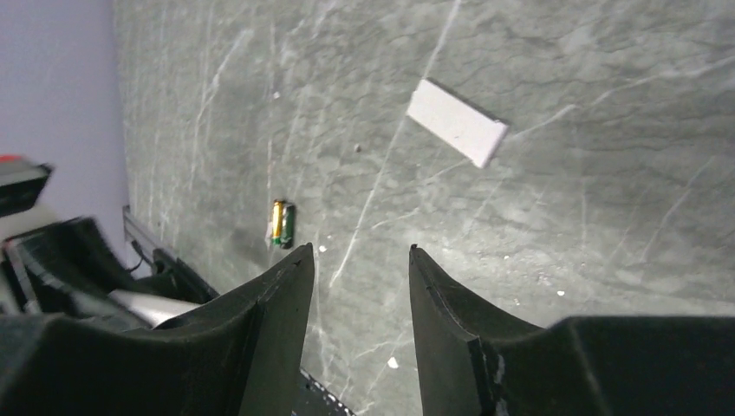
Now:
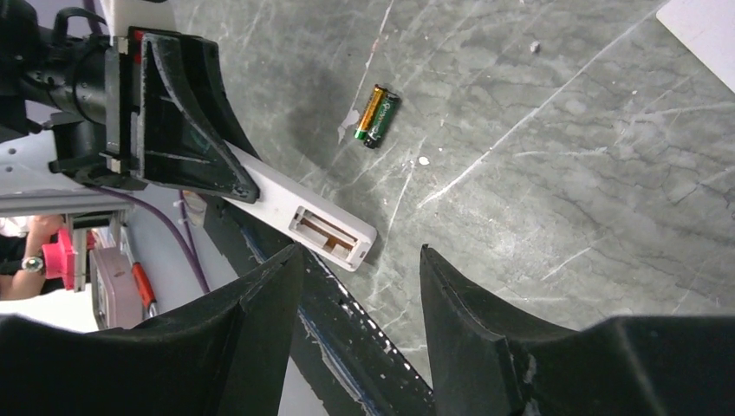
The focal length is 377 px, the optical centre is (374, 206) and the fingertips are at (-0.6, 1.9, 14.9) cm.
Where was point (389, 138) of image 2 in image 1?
[297, 237]
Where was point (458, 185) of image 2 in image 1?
[347, 261]
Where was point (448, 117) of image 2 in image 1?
[326, 211]
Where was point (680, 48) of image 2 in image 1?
[428, 130]
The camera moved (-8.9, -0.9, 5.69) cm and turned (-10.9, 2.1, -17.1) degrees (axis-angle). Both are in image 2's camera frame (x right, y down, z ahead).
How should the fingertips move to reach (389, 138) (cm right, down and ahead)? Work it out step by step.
Same point in image 1: (297, 237)
Lens distortion: small
Without the rotation = (297, 237) rotated by (10.9, -2.1, 17.1) degrees = (287, 139)
Disparity in x = 287 - 389 = -102 px
Pixels from centre = 287 - 374 = -87 px
Depth = (focal length * move right - pixels from centre * move ahead) / disparity = (377 * (-8.9) - (-87) * 5.69) / (-102) = (-3355.3 - (-495.03)) / (-102) = -2860.27 / (-102) = 28.0 cm
Right of the camera = (x - centre x) * depth / focal length = (389 - 374) * 28.0 / 377 = 1.1 cm
Down from the camera = (y - centre y) * depth / focal length = (138 - 206) * 28.0 / 377 = -5.1 cm
Offset = (right, down, depth) - fingertips = (1.1, -5.1, 28.0) - (-0.6, 1.9, 14.9) = (1.7, -7.0, 13.1) cm
Between the fingers? no
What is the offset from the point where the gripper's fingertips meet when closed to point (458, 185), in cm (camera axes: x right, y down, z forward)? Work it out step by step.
Same point in image 1: (347, 261)
Lens distortion: small
Without the rotation = (347, 261) rotated by (10.9, -2.1, 17.1) degrees = (329, 178)
Disparity in x = 329 - 458 = -129 px
Pixels from centre = 329 - 374 = -45 px
Depth = (focal length * move right - pixels from centre * move ahead) / disparity = (377 * (-8.9) - (-45) * 5.69) / (-129) = (-3355.3 - (-256.05)) / (-129) = -3099.25 / (-129) = 24.0 cm
Right of the camera = (x - centre x) * depth / focal length = (458 - 374) * 24.0 / 377 = 5.3 cm
Down from the camera = (y - centre y) * depth / focal length = (185 - 206) * 24.0 / 377 = -1.3 cm
Offset = (right, down, depth) - fingertips = (5.3, -1.3, 24.0) - (-0.6, 1.9, 14.9) = (5.9, -3.2, 9.1) cm
Between the fingers? no
